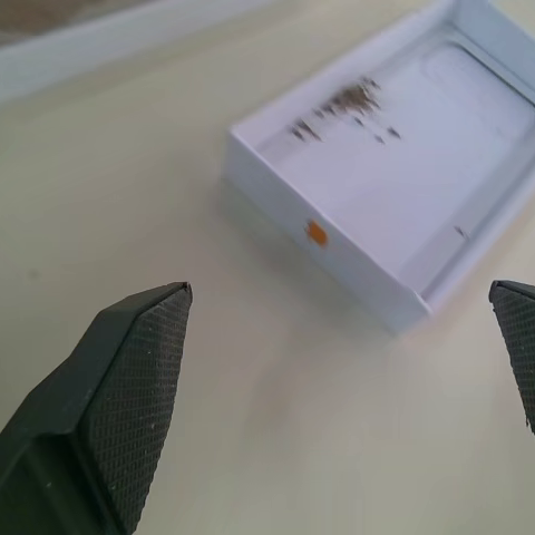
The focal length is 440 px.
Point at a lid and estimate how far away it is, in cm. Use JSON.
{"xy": [409, 155], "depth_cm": 22.8}
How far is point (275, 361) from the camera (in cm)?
16.4
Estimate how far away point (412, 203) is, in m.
0.21
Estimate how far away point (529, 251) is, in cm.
22.3
